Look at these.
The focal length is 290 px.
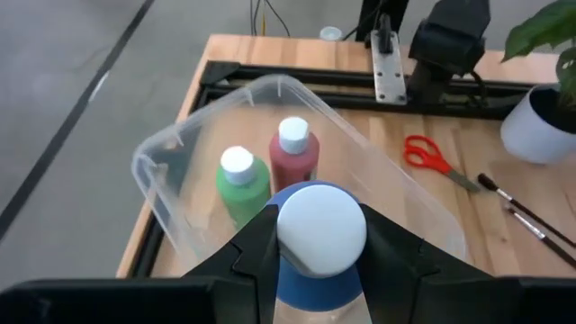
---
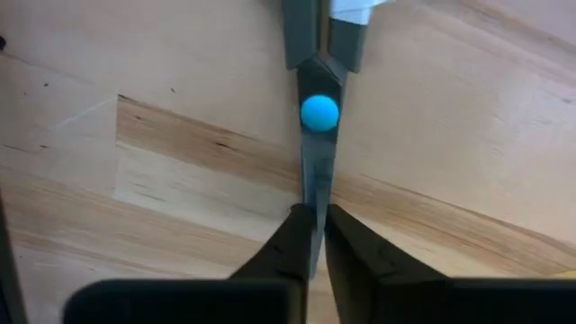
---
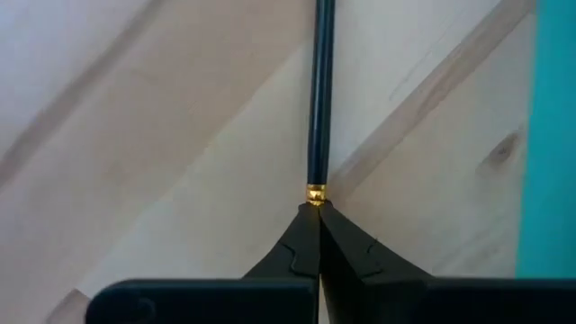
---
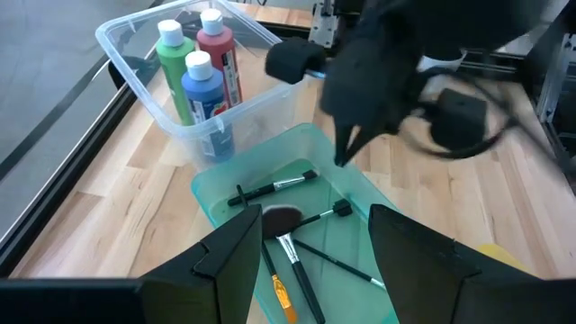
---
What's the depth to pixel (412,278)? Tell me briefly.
I'd estimate 7.6cm.
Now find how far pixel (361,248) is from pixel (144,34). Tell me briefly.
Roughly 43.6cm in a straight line.
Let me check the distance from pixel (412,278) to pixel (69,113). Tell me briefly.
Roughly 208.3cm.
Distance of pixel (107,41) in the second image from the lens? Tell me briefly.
It's 8.8cm away.
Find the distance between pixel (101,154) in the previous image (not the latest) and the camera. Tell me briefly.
About 11.4cm from the camera.
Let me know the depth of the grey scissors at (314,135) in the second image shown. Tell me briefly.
Maybe 9.2cm.
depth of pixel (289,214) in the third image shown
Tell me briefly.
Roughly 12.4cm from the viewpoint.
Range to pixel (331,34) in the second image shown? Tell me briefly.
8.0cm, roughly.
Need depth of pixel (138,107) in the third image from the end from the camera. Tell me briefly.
I'd estimate 9.7cm.
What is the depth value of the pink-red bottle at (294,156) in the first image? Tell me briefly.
27.0cm.
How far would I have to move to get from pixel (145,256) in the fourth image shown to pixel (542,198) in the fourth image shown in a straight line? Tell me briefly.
Looks like 57.2cm.
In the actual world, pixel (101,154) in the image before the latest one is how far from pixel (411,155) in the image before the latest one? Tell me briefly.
12.7cm
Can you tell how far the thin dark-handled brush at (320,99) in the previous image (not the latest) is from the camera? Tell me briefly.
Close to 11.3cm.
